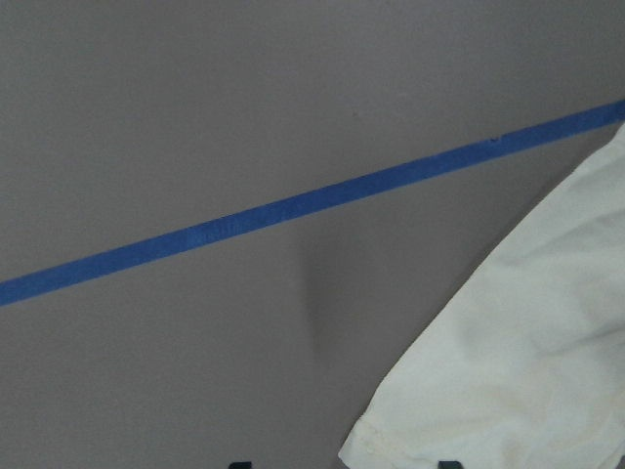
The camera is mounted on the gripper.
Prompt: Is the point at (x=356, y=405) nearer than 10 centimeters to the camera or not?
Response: no

